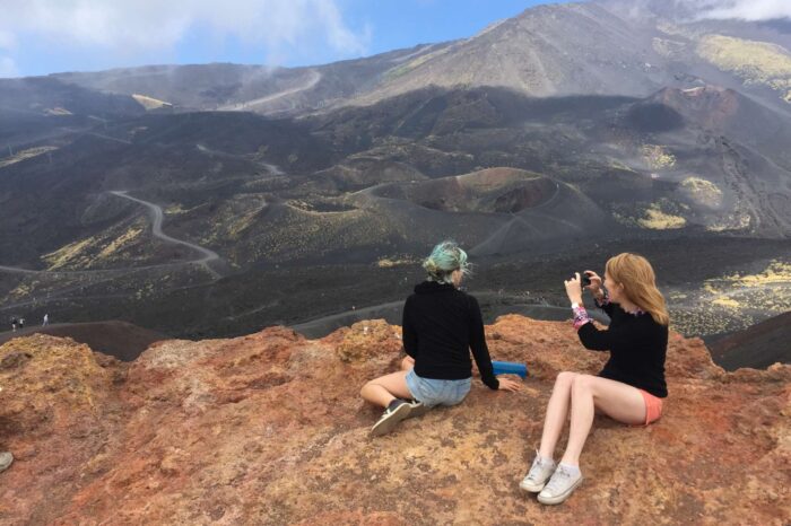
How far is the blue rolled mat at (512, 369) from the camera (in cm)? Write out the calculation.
Edge pixels: (492, 367), (528, 371)
True size ≈ 38.3 cm
Apparent size = √((528 − 492)² + (371 − 367)²) = 36 px
Focal length ≈ 530 px
Depth = focal length × true size / apparent size = 530 × 38.3 / 36 = 563.9 cm
